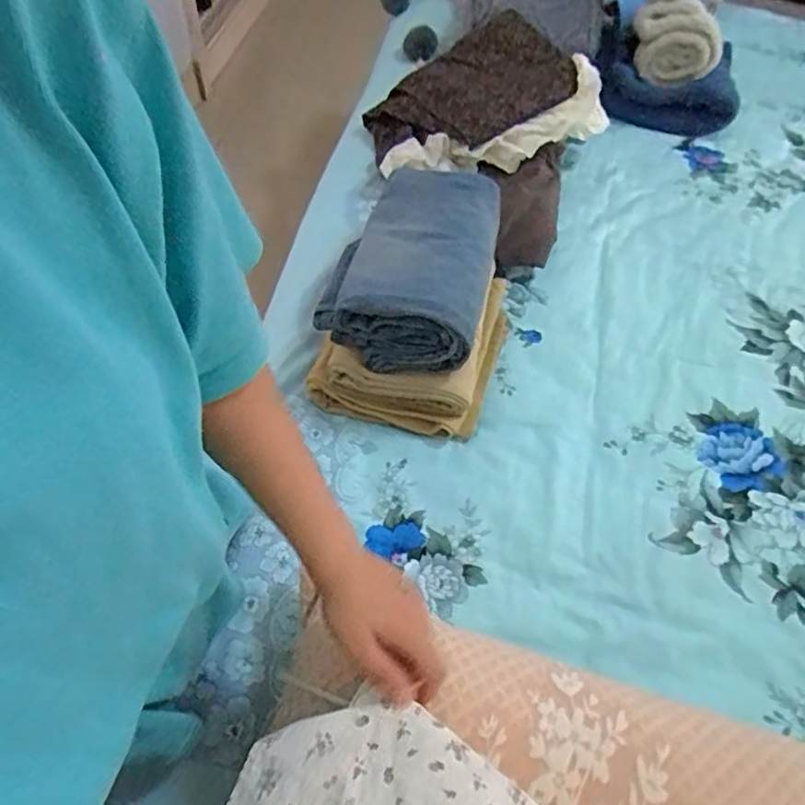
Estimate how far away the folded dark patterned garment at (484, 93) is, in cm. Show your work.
Edge pixels: (377, 168), (596, 68)
True span ≈ 41.1 cm
Span in the image = √((596 − 377)² + (168 − 68)²) = 241 px
Focal length ≈ 610 px
Distance from the camera = focal length × true span / span in the image = 610 × 41.1 / 241 = 104.0 cm
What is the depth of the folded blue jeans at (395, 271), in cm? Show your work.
Edge pixels: (405, 168), (405, 372)
True span ≈ 26.7 cm
Span in the image = 372 − 168 = 204 px
Distance from the camera = focal length × true span / span in the image = 610 × 26.7 / 204 = 79.8 cm
